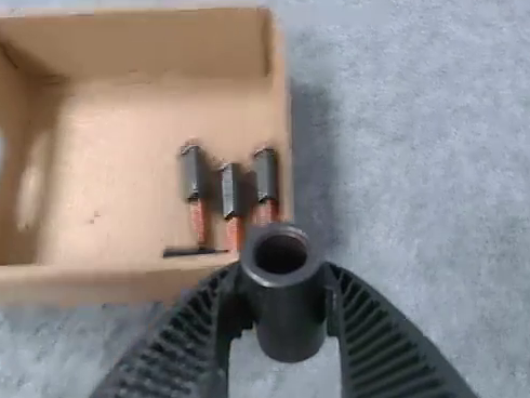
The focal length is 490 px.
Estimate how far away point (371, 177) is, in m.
0.342
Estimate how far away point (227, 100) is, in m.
0.362
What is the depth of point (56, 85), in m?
0.369
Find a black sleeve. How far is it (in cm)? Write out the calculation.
Position in the image: (281, 295)
Edge pixels: (250, 300), (326, 283)
Size in pixels = √((326 - 250)² + (300 - 283)²) = 78 px
Real size ≈ 1.9 cm
Depth = focal length × real size / size in pixels = 490 × 1.9 / 78 = 11.9 cm
